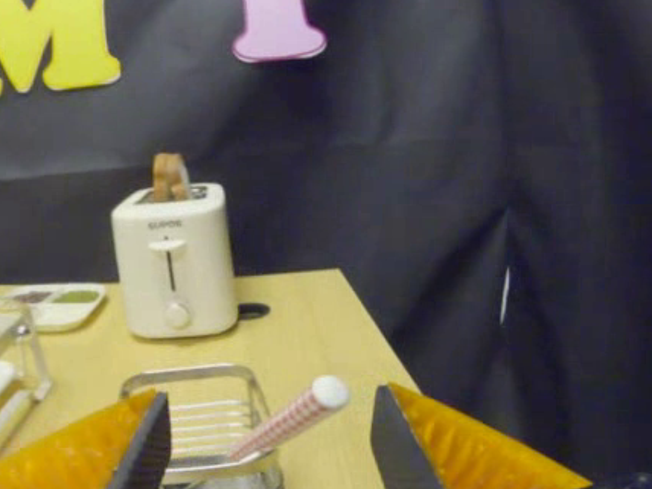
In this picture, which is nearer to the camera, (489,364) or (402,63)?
(402,63)

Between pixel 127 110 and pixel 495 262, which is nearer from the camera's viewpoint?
pixel 127 110

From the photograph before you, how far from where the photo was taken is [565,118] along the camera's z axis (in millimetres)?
702

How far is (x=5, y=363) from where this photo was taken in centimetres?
39.2

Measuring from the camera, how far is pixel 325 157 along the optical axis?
0.87 m

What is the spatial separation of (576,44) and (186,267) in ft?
2.17

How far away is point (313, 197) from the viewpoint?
883mm

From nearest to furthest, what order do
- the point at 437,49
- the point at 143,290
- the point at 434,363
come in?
the point at 143,290, the point at 437,49, the point at 434,363

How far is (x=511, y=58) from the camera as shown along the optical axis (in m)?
0.81

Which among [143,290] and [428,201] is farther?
[428,201]

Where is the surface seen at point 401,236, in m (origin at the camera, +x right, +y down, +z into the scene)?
(0.145, -0.015, 0.933)

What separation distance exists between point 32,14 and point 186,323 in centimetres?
71.5

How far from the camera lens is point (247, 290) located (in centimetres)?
71.7

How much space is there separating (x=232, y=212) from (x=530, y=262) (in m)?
0.57

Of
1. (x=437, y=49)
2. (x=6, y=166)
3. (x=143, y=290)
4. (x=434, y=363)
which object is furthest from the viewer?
(x=434, y=363)

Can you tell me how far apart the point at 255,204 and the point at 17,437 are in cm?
64.1

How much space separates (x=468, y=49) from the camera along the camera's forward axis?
851 millimetres

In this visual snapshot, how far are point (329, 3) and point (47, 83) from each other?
1.784 feet

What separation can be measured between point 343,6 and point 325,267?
56.4 centimetres

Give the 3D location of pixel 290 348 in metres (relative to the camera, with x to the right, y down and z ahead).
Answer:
(-0.034, 0.120, 0.483)

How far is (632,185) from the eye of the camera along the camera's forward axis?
0.58m

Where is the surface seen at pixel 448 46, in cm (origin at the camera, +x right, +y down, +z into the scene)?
(24.5, -42.8, 85.1)

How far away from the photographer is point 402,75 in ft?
2.85
